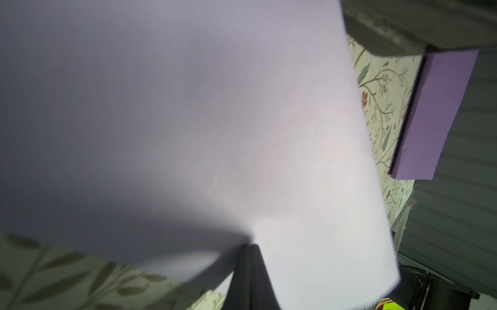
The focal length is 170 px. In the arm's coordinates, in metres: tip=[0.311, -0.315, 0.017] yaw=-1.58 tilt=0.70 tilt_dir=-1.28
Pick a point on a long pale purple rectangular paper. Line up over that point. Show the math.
Long pale purple rectangular paper: at (447, 68)
Where the gripper would land: (247, 252)
Gap right in the image ~ 0.316 m
Gap up in the image ~ 0.114 m
Image right, in the arm's axes = (cos(yaw), sin(yaw)) = (cos(-1.58), sin(-1.58)) = (-0.009, -1.000)
Image up, in the arm's axes = (-sin(yaw), cos(yaw)) = (1.000, -0.009)
Move = gap right * image right + gap up * image up = 0.316 * (-0.009, -1.000) + 0.114 * (1.000, -0.009) = (0.111, -0.317) m
New position = tip + move = (0.311, -0.315) + (0.111, -0.317) = (0.422, -0.632) m
Distance to move = sqrt(0.111**2 + (-0.317)**2) = 0.336 m
Lined up before moving (within 0.02 m)? 0.336 >= 0.02, so no
